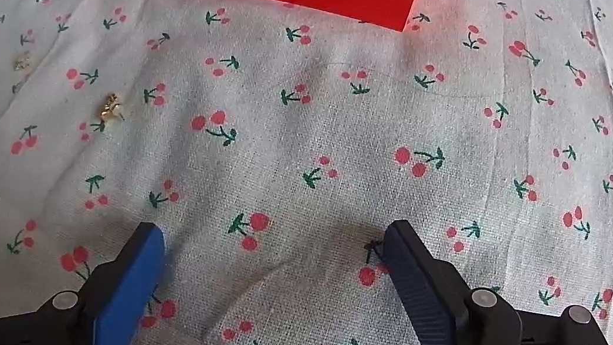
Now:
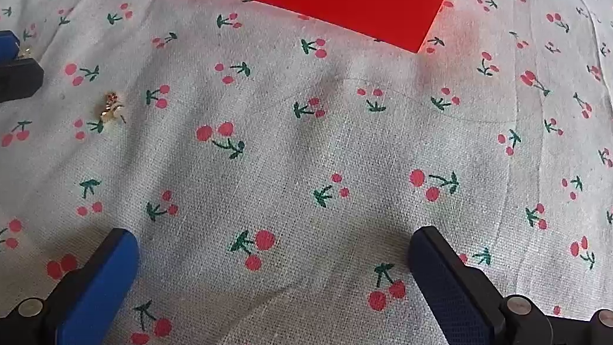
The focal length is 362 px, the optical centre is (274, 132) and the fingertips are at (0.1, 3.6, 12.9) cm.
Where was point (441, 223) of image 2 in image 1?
[429, 199]
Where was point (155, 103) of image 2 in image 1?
[153, 101]
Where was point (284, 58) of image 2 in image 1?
[270, 49]
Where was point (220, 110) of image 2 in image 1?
[212, 100]
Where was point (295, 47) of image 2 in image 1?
[280, 37]
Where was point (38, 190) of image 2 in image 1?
[49, 191]
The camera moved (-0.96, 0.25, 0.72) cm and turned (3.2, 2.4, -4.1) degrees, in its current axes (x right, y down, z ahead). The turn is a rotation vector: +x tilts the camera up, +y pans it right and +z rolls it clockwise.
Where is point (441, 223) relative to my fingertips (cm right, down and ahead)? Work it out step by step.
Same point in image 1: (429, 199)
Lens distortion: too large to triangulate
Depth by eye ≈ 11.2 cm
Right of the camera ≈ 5.7 cm
Down from the camera ≈ 3.1 cm
From the fingertips = (right, down, depth) - fingertips = (5.7, 3.1, 11.2) - (0.1, 3.6, 12.9) = (5.6, -0.5, -1.7) cm
Would the fingertips close on that exact spot? no
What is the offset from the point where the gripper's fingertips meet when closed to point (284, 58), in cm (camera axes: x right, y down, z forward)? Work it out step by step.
Same point in image 1: (270, 49)
Lens distortion: small
With the camera's turn undone = (270, 49) rotated by (-3.2, -2.4, 4.1) degrees = (260, 69)
Shift in x = 260 - 284 = -24 px
Pixels from centre = 260 - 274 = -14 px
Depth = (focal length * move right - pixels from centre * move ahead) / shift = (362 * (-0.96) - (-14) * 0.72) / (-24) = (-347.52 - (-10.08)) / (-24) = -337.44 / (-24) = 14.1 cm
Right of the camera = (x - centre x) * depth / focal length = (284 - 274) * 14.1 / 362 = 0.4 cm
Down from the camera = (y - centre y) * depth / focal length = (58 - 132) * 14.1 / 362 = -2.9 cm
From the fingertips = (right, down, depth) - fingertips = (0.4, -2.9, 14.1) - (0.1, 3.6, 12.9) = (0.3, -6.5, 1.2) cm
Would the fingertips close on that exact spot? no
